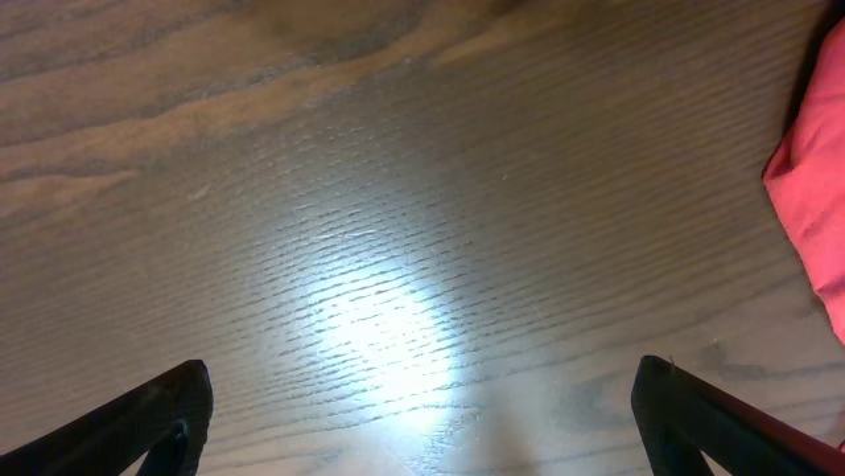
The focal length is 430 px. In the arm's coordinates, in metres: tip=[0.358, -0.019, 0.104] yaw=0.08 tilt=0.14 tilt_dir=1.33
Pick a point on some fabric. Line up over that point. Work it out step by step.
Fabric: at (806, 171)
Where the gripper would land: (409, 237)
Offset right in the picture ≈ 0.180 m
Offset up in the picture ≈ 0.033 m
Picture right, in the arm's axes = (cos(yaw), sin(yaw)) = (cos(0.08), sin(0.08)) = (0.997, 0.080)
Picture up, in the arm's axes = (-sin(yaw), cos(yaw)) = (-0.080, 0.997)
Move = offset right × picture right + offset up × picture up = 0.180 × (0.997, 0.080) + 0.033 × (-0.080, 0.997) = (0.177, 0.047) m
Target = tip + move = (0.358, -0.019) + (0.177, 0.047) = (0.535, 0.028) m
Distance to move = √(0.177² + 0.047²) = 0.183 m
Lined up before moving (within 0.02 m)? 0.183 ≥ 0.02, so no
